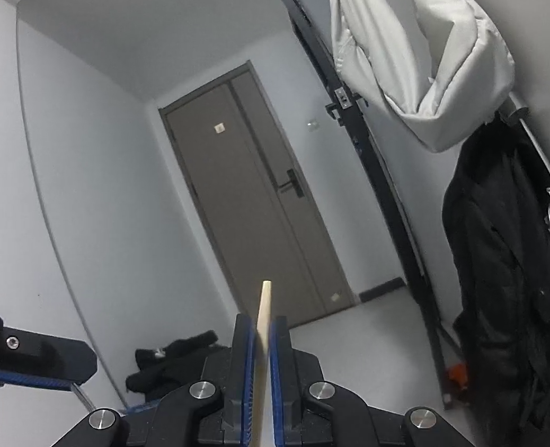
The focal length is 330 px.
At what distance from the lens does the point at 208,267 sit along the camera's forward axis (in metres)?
2.46

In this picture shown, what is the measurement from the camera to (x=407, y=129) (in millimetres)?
323

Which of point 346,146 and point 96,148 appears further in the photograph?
point 346,146

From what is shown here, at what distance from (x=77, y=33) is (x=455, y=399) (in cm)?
293.3

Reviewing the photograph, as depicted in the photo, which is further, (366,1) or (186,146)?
(186,146)

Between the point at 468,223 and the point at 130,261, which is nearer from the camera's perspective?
the point at 468,223

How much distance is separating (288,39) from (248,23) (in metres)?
0.39

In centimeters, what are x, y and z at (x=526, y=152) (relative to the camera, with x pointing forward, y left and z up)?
(28.0, -28.2, 8.4)

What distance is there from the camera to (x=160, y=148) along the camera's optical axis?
2493 mm

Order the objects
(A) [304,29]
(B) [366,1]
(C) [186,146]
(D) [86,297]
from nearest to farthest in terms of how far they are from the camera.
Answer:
(B) [366,1]
(A) [304,29]
(D) [86,297]
(C) [186,146]

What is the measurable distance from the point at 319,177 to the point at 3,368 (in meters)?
2.31

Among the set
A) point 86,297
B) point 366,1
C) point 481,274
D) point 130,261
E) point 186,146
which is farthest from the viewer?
point 186,146

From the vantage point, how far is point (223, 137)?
244.7 centimetres

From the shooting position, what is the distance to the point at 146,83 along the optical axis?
2.52 metres

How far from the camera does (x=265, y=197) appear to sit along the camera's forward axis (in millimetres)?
2416

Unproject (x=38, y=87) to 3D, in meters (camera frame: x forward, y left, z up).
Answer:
(1.257, 1.203, 0.726)

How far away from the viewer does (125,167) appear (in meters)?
1.88

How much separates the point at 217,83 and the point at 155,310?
1790mm

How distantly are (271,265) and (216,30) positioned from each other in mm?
2001

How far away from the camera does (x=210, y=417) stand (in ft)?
0.23

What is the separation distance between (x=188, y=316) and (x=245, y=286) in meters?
0.67

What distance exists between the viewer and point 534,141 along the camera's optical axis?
275mm

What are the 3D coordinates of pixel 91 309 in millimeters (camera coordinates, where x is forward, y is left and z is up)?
(1165, 754, -346)
